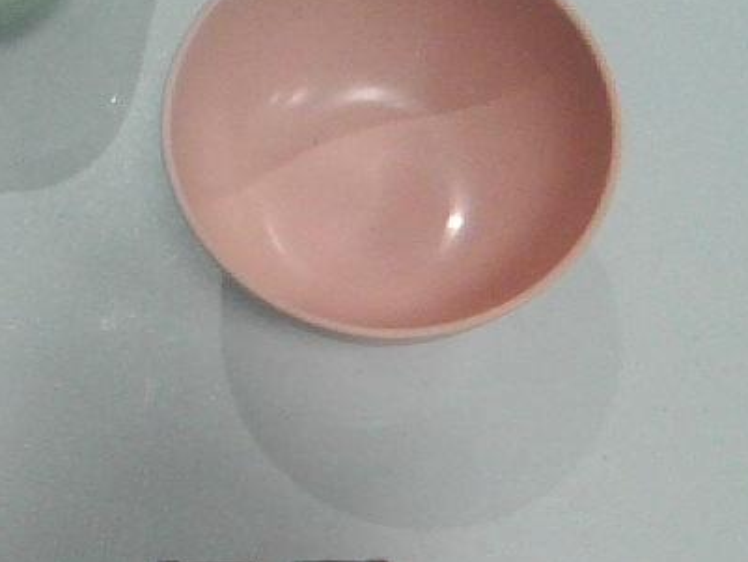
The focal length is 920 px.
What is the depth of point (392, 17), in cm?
29.7
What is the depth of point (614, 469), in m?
0.307
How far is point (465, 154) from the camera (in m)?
0.312
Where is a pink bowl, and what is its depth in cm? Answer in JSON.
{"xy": [388, 127], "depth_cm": 31.4}
